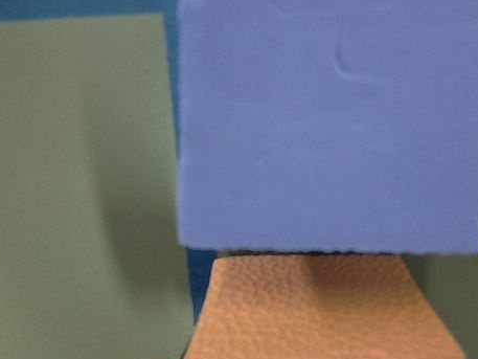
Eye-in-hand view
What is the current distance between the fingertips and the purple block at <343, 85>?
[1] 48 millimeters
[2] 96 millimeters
[2]
